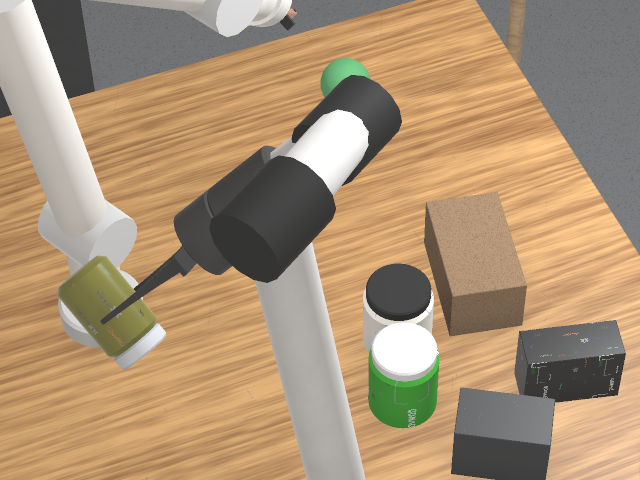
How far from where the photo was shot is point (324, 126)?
1590 mm

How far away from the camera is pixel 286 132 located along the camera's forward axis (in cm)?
240.2

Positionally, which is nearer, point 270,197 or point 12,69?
point 270,197

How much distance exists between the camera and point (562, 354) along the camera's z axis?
206.5cm

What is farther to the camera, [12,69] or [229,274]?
[229,274]

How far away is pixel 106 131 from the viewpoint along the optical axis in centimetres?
240.8

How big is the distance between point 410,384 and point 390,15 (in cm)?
69.2

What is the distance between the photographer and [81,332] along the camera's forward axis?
2.163 m

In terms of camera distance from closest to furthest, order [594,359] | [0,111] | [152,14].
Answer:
[594,359]
[0,111]
[152,14]

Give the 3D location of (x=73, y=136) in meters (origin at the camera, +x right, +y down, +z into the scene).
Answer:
(-0.260, -0.109, 1.919)

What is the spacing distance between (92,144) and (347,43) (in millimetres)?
383

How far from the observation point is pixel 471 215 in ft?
7.227

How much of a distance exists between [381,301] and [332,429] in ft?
1.629

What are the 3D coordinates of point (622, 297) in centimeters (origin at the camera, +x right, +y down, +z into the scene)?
(36.9, 7.0, 222.1)

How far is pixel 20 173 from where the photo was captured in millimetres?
2363

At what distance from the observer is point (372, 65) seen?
2.477 meters

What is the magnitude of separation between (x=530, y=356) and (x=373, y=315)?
0.187 metres
